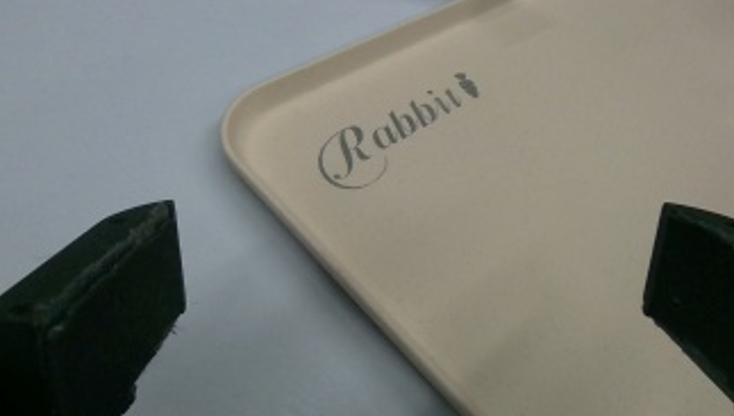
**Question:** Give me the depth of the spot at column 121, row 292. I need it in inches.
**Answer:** Approximately 2.8 inches.

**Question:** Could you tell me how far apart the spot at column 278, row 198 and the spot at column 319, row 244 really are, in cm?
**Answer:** Approximately 3.0 centimetres.

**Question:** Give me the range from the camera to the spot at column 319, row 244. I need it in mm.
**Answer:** Approximately 183 millimetres.

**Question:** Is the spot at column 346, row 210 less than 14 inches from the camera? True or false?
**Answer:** True.

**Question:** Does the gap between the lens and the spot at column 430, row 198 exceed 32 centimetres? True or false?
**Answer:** False.

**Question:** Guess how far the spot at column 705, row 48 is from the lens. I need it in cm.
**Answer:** Approximately 29.5 centimetres.

